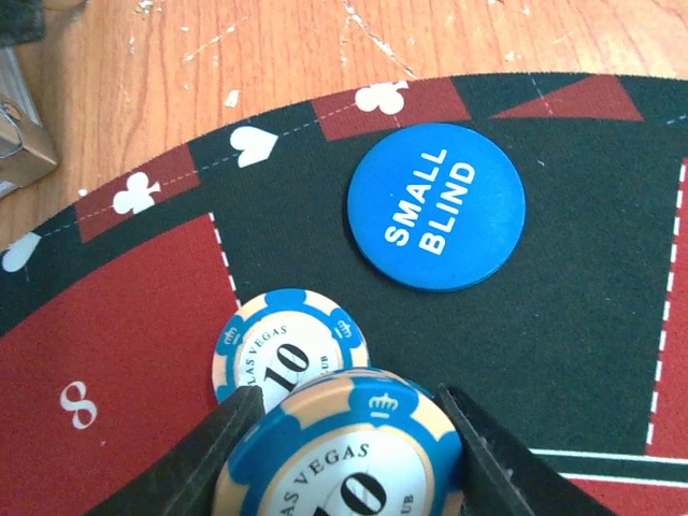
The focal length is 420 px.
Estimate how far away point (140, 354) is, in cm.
12.2
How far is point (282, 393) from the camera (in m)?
0.10
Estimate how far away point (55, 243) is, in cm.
13.4
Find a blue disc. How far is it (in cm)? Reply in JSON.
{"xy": [435, 203], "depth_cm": 11.6}
